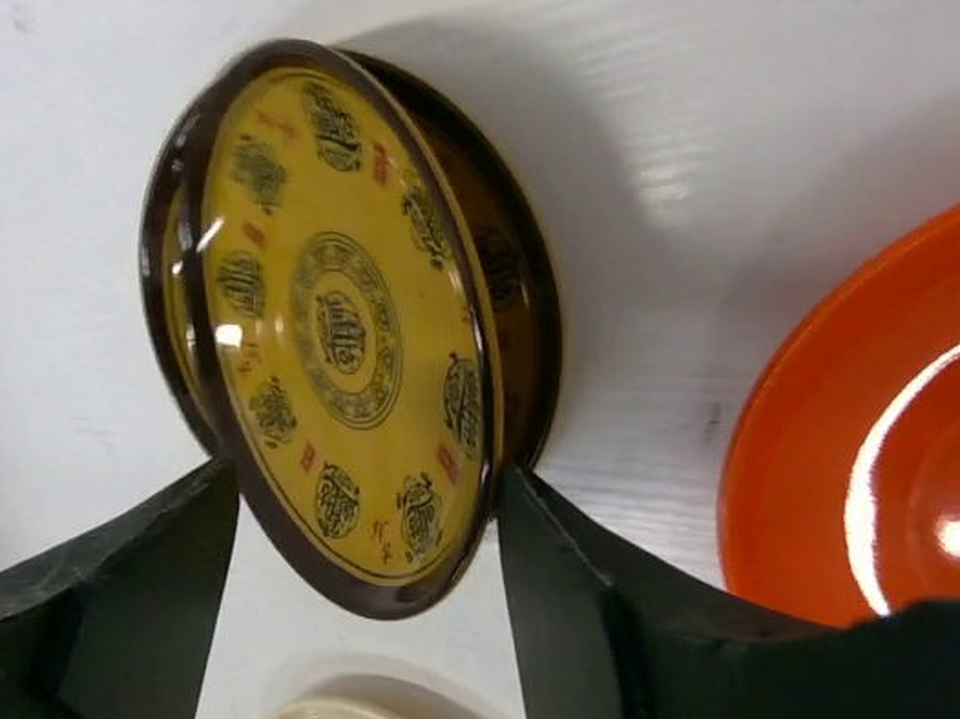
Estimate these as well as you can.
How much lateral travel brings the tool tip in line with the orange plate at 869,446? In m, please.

Right by 0.109 metres.

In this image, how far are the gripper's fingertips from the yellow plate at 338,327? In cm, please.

6.8 centimetres.

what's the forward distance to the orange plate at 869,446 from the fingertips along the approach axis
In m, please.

0.008 metres.

